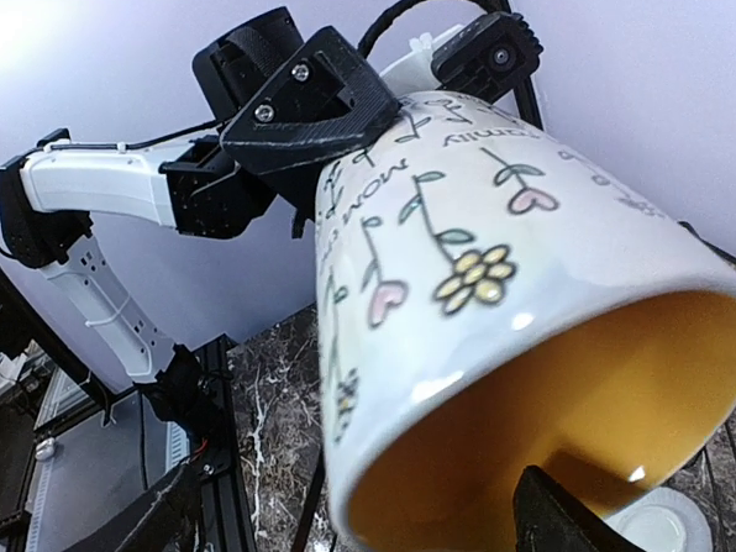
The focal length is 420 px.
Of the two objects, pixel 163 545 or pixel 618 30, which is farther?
pixel 618 30

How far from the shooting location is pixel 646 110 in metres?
0.495

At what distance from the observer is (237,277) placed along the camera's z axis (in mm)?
716

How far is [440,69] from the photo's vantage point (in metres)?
0.181

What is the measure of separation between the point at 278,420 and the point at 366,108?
50.9 cm

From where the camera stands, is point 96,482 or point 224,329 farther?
point 224,329

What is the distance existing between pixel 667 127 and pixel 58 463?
1199mm

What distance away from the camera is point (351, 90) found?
12.3cm

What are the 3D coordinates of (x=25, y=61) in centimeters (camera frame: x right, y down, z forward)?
(-51.0, -32.4, 42.9)

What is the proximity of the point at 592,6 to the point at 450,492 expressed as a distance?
0.660 meters

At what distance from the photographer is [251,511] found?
1.437 feet

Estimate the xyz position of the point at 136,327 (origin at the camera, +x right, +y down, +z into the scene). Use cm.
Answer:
(-27.3, 6.1, 44.6)

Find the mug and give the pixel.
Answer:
(467,264)

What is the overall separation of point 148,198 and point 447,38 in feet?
0.782

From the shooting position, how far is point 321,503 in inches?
16.54

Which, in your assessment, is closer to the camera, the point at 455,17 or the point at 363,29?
the point at 363,29

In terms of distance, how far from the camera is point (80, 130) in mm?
514

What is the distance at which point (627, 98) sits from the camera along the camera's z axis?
1.695 ft
